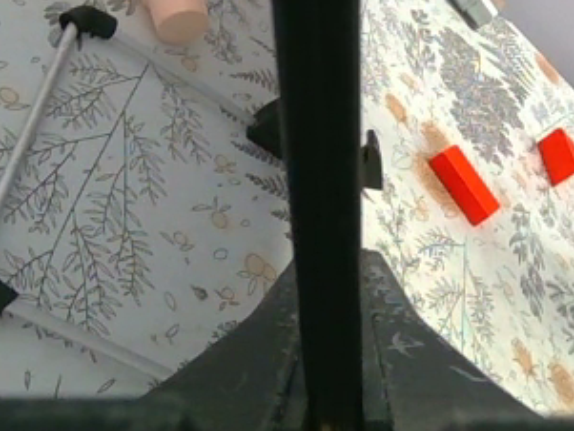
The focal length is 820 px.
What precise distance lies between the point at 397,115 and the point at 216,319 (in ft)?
0.80

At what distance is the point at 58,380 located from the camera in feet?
0.85

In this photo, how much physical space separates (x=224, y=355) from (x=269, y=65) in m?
0.36

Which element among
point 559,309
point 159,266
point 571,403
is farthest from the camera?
point 559,309

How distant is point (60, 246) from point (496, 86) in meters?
0.48

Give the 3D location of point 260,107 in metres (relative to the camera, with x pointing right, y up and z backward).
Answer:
(-0.013, 0.055, -0.413)

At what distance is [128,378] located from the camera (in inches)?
10.92

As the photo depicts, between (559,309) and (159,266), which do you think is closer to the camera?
(159,266)

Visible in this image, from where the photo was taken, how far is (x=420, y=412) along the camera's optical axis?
76 millimetres

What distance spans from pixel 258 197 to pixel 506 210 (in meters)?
0.24

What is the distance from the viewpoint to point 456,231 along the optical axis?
1.597ft

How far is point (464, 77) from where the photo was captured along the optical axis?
63.4 cm

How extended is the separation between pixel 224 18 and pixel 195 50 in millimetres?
43

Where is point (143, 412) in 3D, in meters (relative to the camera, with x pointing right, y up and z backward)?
(-0.006, -0.008, -0.037)

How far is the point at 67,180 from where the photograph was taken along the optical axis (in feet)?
1.00

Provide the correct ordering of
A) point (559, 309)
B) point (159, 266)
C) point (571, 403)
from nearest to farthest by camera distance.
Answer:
point (159, 266) < point (571, 403) < point (559, 309)

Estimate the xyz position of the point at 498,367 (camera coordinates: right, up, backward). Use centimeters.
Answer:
(11.4, -8.1, -43.6)

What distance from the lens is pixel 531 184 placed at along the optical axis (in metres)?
0.61

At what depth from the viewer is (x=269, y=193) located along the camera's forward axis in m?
0.38

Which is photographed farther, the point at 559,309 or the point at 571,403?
the point at 559,309

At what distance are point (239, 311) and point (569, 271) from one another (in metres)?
0.33

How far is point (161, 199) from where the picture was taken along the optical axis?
33.1 centimetres
